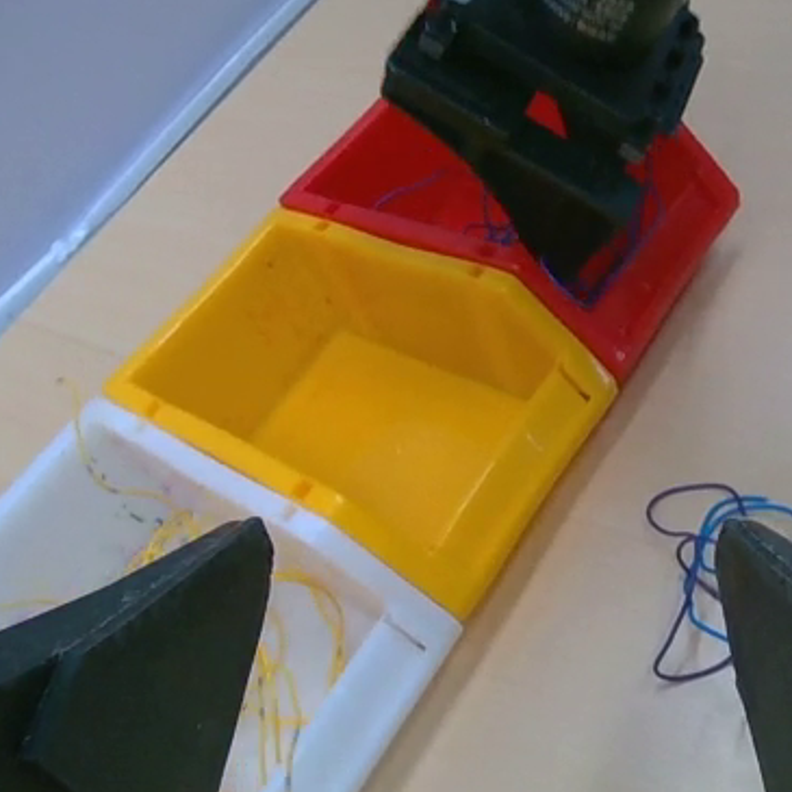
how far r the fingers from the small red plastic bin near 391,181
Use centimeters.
33.7 centimeters
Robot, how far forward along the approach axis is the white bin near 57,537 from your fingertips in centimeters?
10.8 centimeters
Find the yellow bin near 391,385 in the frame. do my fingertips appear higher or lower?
lower
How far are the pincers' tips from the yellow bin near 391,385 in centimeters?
28.5 centimeters
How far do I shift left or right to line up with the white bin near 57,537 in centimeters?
18.7 centimeters to the left
